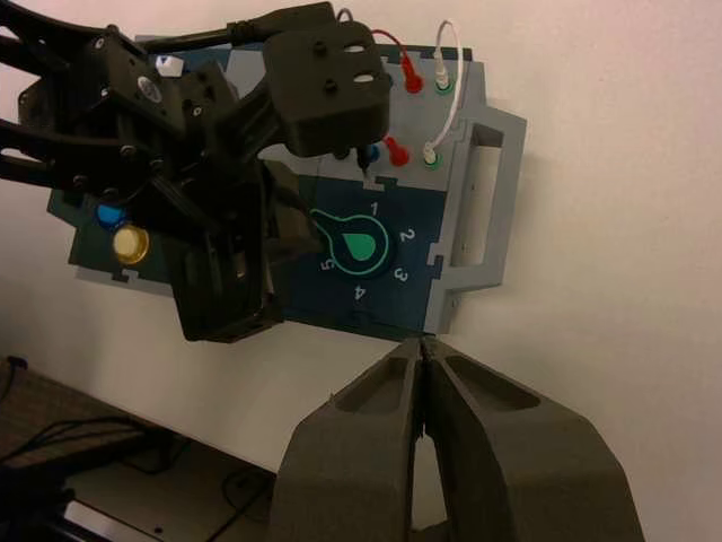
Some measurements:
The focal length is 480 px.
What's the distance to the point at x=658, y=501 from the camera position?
Roughly 33.6 centimeters.

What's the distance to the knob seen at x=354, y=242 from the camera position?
Roughly 32.0 centimeters.

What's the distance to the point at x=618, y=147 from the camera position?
Roughly 37.3 centimeters.

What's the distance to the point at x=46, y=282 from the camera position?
Roughly 53.5 centimeters.

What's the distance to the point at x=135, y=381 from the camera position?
Roughly 48.5 centimeters.

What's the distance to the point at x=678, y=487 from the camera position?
Roughly 33.3 centimeters.

